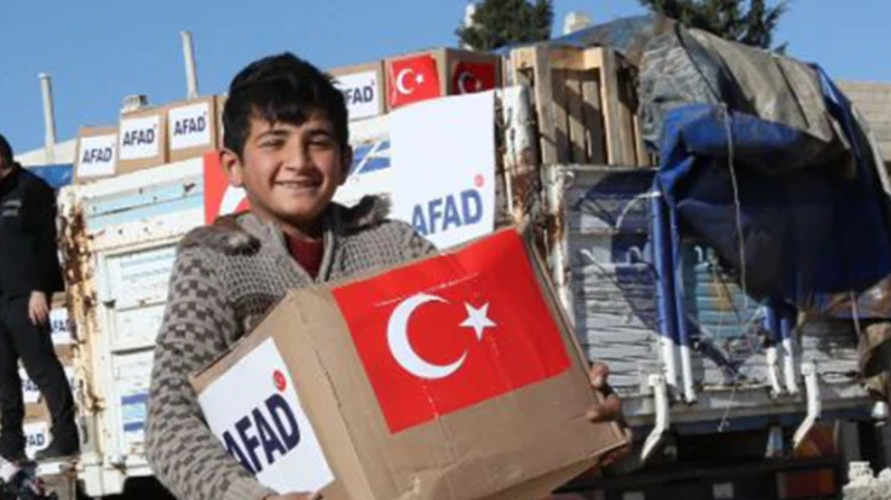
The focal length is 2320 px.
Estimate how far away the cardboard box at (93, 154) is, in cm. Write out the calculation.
Opposite edges: (96, 128), (96, 178)
True span ≈ 26.1 cm
Span in pixels = 178 − 128 = 50 px
Distance = focal length × true span / span in pixels = 2320 × 26.1 / 50 = 1211.0 cm
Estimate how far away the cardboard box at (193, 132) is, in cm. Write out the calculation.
Opposite edges: (193, 99), (193, 156)
True span ≈ 28.8 cm
Span in pixels = 156 − 99 = 57 px
Distance = focal length × true span / span in pixels = 2320 × 28.8 / 57 = 1172.2 cm
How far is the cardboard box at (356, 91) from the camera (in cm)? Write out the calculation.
Opposite edges: (355, 64), (365, 119)
True span ≈ 26.2 cm
Span in pixels = √((365 − 355)² + (119 − 64)²) = 56 px
Distance = focal length × true span / span in pixels = 2320 × 26.2 / 56 = 1085.4 cm
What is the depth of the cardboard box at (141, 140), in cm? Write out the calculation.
Opposite edges: (141, 112), (141, 168)
True span ≈ 28.7 cm
Span in pixels = 168 − 112 = 56 px
Distance = focal length × true span / span in pixels = 2320 × 28.7 / 56 = 1189.0 cm
